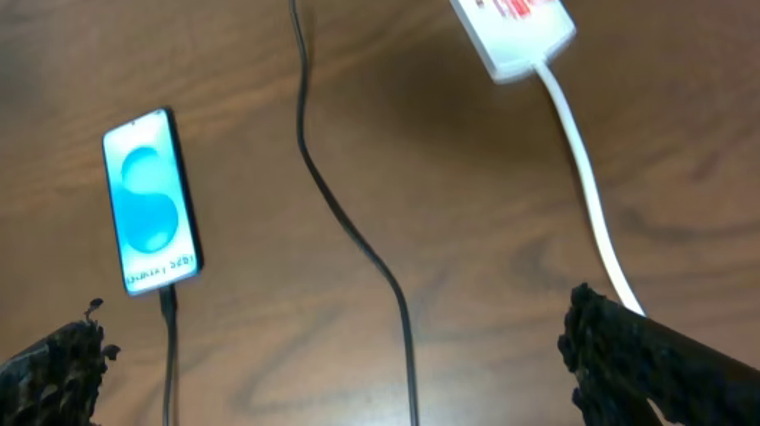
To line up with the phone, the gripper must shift left.
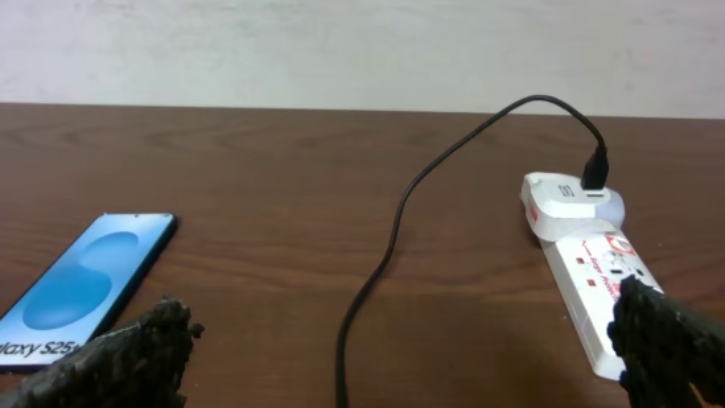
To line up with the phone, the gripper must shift left.
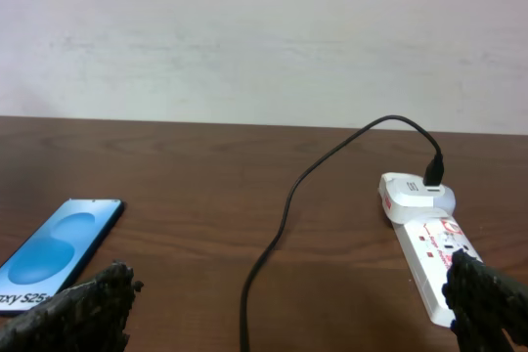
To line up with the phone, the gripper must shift left.
